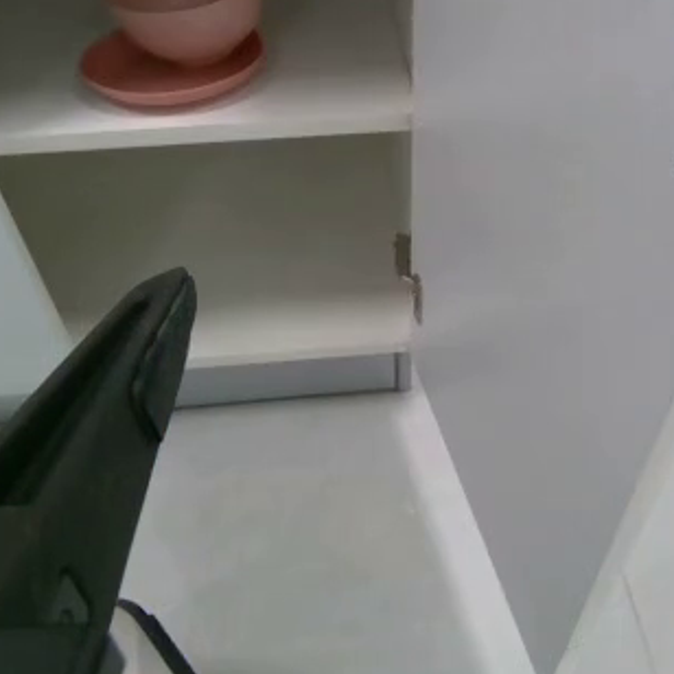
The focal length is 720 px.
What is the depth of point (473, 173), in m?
0.49
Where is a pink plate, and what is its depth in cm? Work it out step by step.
Location: (134, 77)
Edges: (81, 68), (256, 71)
Size in pixels = √((256 - 81)² + (71 - 68)²) = 175 px
Physical size ≈ 16.6 cm
Distance = focal length · physical size / size in pixels = 720 · 16.6 / 175 = 68.3 cm
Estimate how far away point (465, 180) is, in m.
0.52
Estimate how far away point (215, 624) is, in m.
0.73
